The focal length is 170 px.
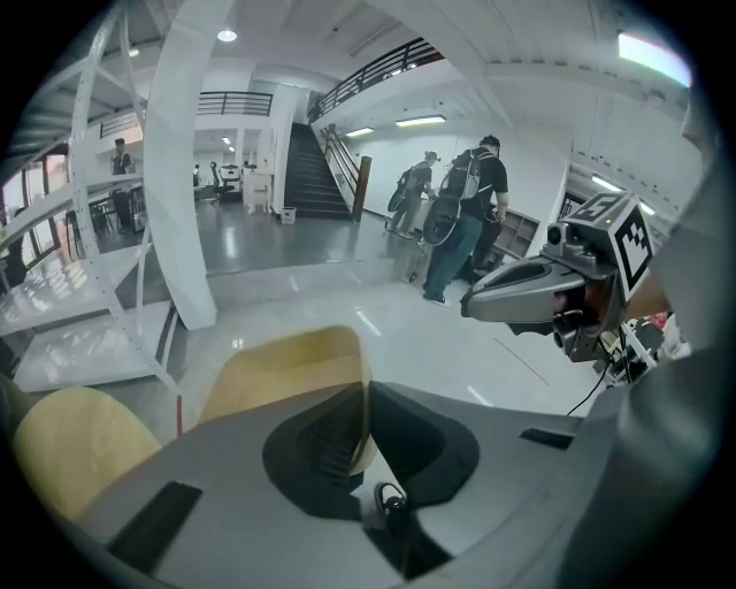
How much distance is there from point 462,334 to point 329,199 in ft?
11.42

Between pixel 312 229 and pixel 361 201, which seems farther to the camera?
pixel 361 201

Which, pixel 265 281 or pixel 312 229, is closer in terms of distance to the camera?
pixel 265 281

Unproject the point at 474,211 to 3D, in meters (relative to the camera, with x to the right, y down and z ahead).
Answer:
(0.947, -0.735, 1.307)

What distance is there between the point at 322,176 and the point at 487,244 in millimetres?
3742

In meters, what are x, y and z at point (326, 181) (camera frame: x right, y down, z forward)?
(-0.968, -2.619, 3.544)

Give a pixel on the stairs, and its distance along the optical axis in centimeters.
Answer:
(314,180), 337.7 centimeters

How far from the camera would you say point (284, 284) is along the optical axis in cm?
136.5

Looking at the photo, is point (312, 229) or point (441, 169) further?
point (441, 169)

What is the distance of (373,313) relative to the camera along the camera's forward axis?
4.933ft

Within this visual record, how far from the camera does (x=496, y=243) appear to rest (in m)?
2.36

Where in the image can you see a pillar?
[185,173]

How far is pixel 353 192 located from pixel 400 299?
2731 millimetres

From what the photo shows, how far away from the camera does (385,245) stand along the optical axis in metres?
2.34

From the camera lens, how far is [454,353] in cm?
126.2

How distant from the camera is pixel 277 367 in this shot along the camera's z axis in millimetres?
171

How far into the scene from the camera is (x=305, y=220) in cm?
277.6

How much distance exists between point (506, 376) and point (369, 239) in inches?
88.54

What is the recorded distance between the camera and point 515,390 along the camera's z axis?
997mm
